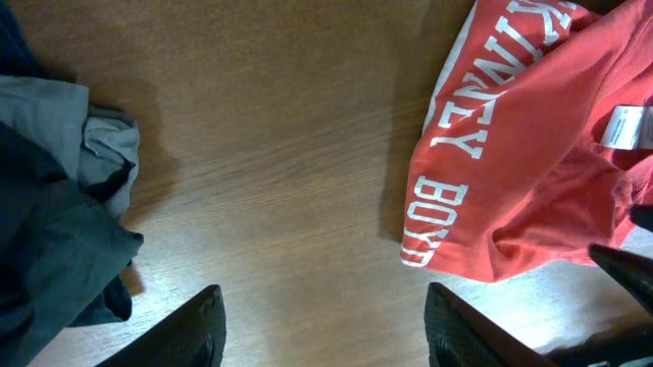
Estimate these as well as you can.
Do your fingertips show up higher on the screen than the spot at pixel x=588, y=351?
yes
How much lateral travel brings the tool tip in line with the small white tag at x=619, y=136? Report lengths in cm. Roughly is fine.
right: 23
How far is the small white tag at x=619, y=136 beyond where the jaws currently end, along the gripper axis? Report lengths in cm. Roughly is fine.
18
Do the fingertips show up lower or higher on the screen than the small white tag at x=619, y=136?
lower
